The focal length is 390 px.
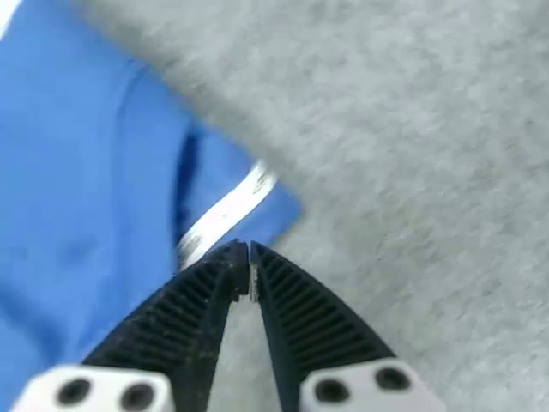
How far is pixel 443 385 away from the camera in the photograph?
19.8 centimetres

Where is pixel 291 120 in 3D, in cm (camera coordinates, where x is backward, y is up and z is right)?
(-14.1, 2.9, 0.8)

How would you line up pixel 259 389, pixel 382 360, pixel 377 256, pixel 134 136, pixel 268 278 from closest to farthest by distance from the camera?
1. pixel 382 360
2. pixel 268 278
3. pixel 134 136
4. pixel 377 256
5. pixel 259 389

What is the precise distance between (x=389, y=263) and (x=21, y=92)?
0.500 feet

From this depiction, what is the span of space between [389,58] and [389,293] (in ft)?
0.322

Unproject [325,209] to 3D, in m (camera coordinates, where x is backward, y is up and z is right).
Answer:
(-0.155, -0.003, 0.022)

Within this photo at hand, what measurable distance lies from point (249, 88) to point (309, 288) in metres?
0.072

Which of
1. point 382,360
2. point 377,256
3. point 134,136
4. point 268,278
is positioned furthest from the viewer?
point 377,256

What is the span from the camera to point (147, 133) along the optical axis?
135 mm

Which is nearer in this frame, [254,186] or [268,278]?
[268,278]

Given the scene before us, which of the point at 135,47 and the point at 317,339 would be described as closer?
the point at 317,339

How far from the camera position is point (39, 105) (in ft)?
0.434

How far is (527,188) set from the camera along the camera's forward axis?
0.158 m

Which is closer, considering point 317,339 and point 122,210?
point 317,339

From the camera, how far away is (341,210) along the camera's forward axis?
0.156 metres

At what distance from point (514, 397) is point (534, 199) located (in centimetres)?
11.7

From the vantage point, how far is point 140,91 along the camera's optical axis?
13.1 cm

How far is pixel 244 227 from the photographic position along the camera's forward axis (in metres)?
0.151

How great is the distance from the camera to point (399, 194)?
15.5cm

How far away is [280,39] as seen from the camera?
0.130m

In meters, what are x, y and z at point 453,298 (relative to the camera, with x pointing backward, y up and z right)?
(-0.177, -0.044, 0.083)

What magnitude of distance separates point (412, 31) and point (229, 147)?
7.4cm
